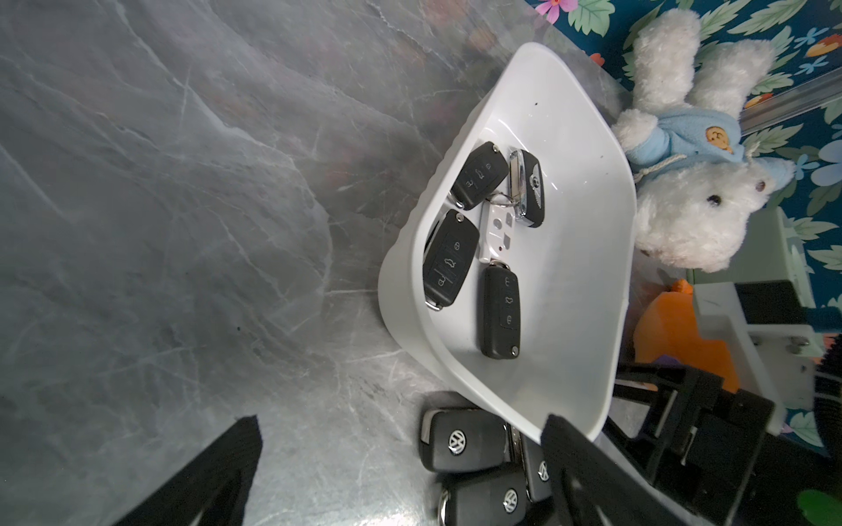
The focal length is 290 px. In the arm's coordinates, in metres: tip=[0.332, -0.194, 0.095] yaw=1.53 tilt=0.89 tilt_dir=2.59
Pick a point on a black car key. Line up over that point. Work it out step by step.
Black car key: pixel (483, 172)
Where the gripper would land: (331, 400)
Error right in the picture: about 0.102 m
Error up in the picture: about 0.150 m
Picture right, in the arm's axes = (cos(yaw), sin(yaw)) = (cos(1.53), sin(1.53)) = (0.041, 0.999)
Picture up, in the arm's axes = (-sin(yaw), cos(yaw)) = (-0.999, 0.041)
Move = error right * picture right + error up * picture up = 0.102 * (0.041, 0.999) + 0.150 * (-0.999, 0.041) = (-0.146, 0.108) m
Goal = tip + move = (0.332, -0.194) + (-0.146, 0.108) = (0.186, -0.086) m
Distance to move = sqrt((-0.146)^2 + 0.108^2) = 0.182 m
Already lined up (within 0.02 m)? 0.182 >= 0.02, so no
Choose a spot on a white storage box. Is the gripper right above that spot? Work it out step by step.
White storage box: pixel (568, 258)
Where the gripper would land: (331, 400)
Error right in the picture: about 0.201 m
Error up in the picture: about 0.099 m
Picture right, in the arm's axes = (cos(yaw), sin(yaw)) = (cos(1.53), sin(1.53)) = (0.041, 0.999)
Picture up, in the arm's axes = (-sin(yaw), cos(yaw)) = (-0.999, 0.041)
Move = error right * picture right + error up * picture up = 0.201 * (0.041, 0.999) + 0.099 * (-0.999, 0.041) = (-0.091, 0.205) m
Goal = tip + move = (0.332, -0.194) + (-0.091, 0.205) = (0.241, 0.011) m
Distance to move = sqrt((-0.091)^2 + 0.205^2) = 0.224 m
Lined up (within 0.02 m)? 0.224 >= 0.02, so no
